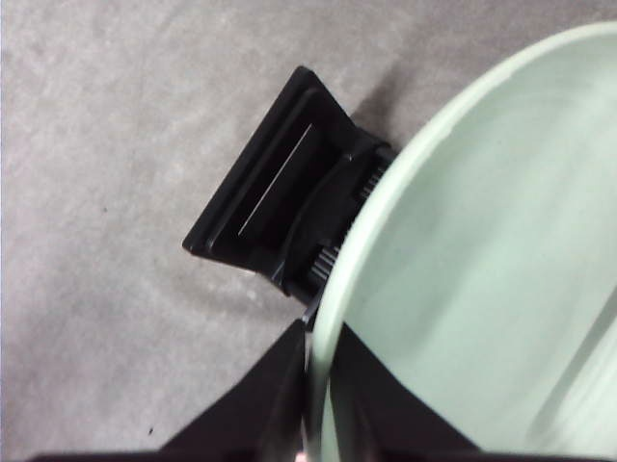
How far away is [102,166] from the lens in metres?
0.377

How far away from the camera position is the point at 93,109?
0.395 m

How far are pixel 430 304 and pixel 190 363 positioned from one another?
215 mm

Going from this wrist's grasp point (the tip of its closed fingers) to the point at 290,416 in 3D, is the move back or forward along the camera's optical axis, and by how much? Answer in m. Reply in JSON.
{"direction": "back", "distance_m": 0.031}

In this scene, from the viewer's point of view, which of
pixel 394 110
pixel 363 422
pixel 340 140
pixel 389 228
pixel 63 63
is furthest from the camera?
pixel 63 63

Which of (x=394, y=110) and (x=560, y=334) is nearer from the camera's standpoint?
(x=560, y=334)

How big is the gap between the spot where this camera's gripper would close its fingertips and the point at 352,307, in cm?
1.3

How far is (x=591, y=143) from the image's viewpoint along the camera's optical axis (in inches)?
6.35

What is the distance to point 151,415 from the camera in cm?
31.2

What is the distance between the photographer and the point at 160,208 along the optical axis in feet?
1.131

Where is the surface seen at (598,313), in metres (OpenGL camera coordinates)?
(0.123, -0.037, -0.190)

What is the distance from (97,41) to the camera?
1.349 ft

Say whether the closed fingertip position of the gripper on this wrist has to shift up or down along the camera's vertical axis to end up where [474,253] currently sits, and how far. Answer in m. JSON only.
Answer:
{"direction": "up", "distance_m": 0.021}

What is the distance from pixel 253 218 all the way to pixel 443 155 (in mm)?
132

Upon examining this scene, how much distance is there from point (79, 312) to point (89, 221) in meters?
0.075

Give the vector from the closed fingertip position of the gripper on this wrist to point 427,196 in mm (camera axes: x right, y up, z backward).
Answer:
(33, 40, -11)

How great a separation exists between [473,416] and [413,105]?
19.1 centimetres

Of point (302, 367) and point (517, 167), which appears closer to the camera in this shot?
point (302, 367)

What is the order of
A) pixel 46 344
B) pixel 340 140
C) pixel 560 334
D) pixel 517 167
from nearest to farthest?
1. pixel 517 167
2. pixel 560 334
3. pixel 340 140
4. pixel 46 344

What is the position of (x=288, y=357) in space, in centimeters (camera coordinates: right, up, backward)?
(-0.6, -2.8, -9.6)

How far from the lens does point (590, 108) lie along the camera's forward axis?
153 millimetres

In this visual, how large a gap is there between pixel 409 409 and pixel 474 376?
0.343ft

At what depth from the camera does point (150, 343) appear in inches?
12.74

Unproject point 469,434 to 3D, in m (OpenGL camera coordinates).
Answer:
(0.060, -0.080, -0.170)

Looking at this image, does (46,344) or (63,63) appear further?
(63,63)

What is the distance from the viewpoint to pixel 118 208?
36.1 cm

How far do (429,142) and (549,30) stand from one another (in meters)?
0.215
